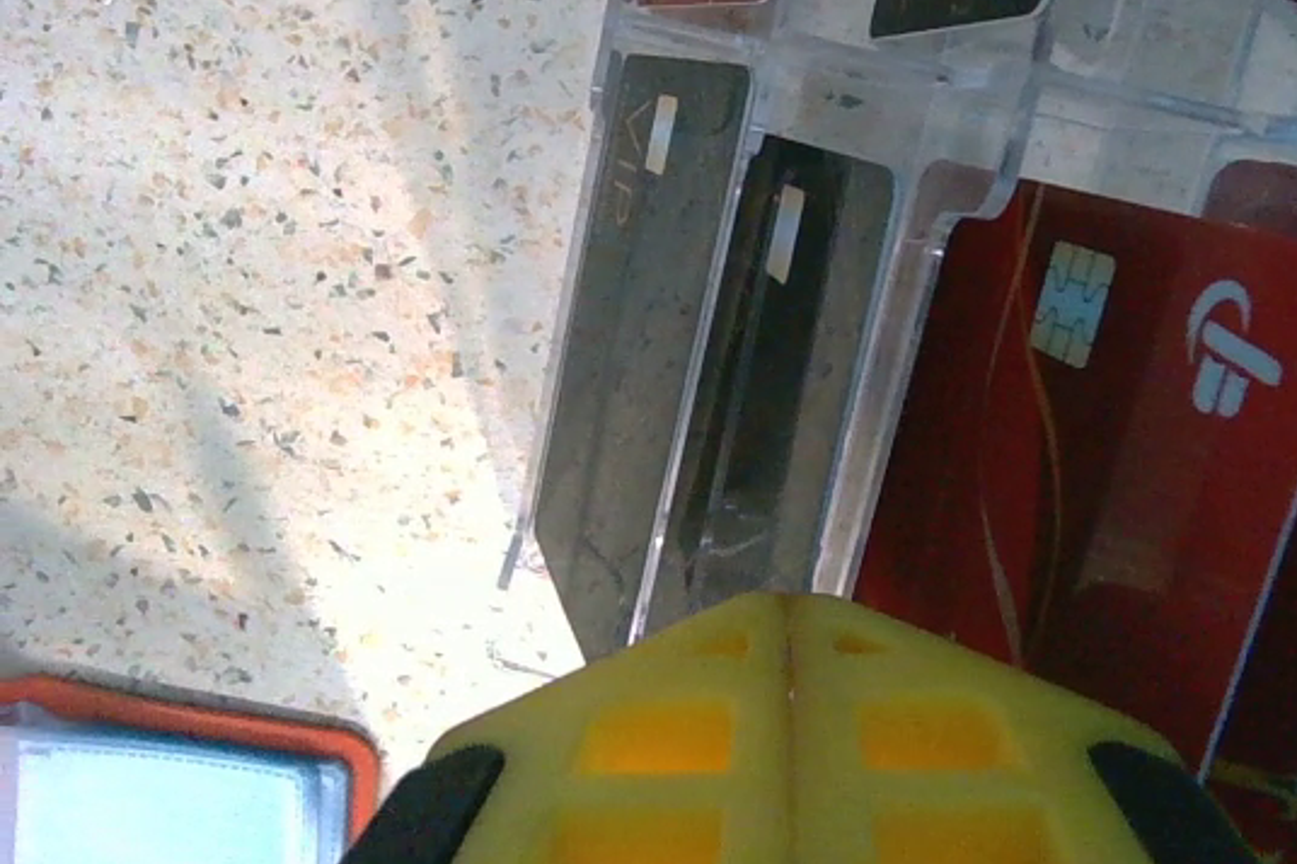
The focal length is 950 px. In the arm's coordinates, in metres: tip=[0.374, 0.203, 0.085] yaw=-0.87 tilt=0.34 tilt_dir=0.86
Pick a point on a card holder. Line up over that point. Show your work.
Card holder: at (170, 782)
Spot straight below the gripper: (814, 440)
Error right in the picture ≈ -0.122 m
Error up in the picture ≈ -0.066 m
Picture right, in the arm's axes = (cos(yaw), sin(yaw)) = (cos(-0.87), sin(-0.87)) = (0.645, -0.764)
Picture up, in the arm's axes = (-sin(yaw), cos(yaw)) = (0.764, 0.645)
Move = error right · picture right + error up · picture up = -0.122 · (0.645, -0.764) + (-0.066) · (0.764, 0.645) = (-0.129, 0.051) m
Target = tip + move = (0.374, 0.203) + (-0.129, 0.051) = (0.245, 0.254) m
Distance to move = √((-0.129)² + 0.051²) = 0.139 m
Lined up before moving (within 0.02 m)? 0.139 ≥ 0.02, so no
